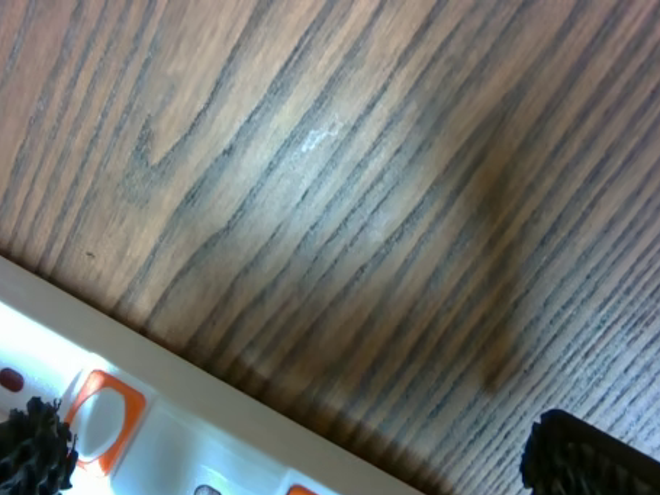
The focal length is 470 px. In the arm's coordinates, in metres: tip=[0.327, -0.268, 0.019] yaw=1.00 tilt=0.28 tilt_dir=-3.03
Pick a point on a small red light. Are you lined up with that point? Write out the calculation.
Small red light: pixel (9, 378)
Spot straight below the gripper: (328, 373)
Gap right in the image ≈ -0.072 m
Gap up in the image ≈ 0.003 m
Image right, in the arm's axes = (cos(yaw), sin(yaw)) = (cos(1.00), sin(1.00)) = (0.540, 0.841)
Image up, in the arm's axes = (-sin(yaw), cos(yaw)) = (-0.841, 0.540)
Move = gap right × image right + gap up × image up = -0.072 × (0.540, 0.841) + 0.003 × (-0.841, 0.540) = (-0.041, -0.059) m
Goal = tip + move = (0.327, -0.268) + (-0.041, -0.059) = (0.286, -0.327) m
Length of the move = √((-0.041)² + (-0.059)²) = 0.072 m
Lined up (within 0.02 m)? 0.072 ≥ 0.02, so no
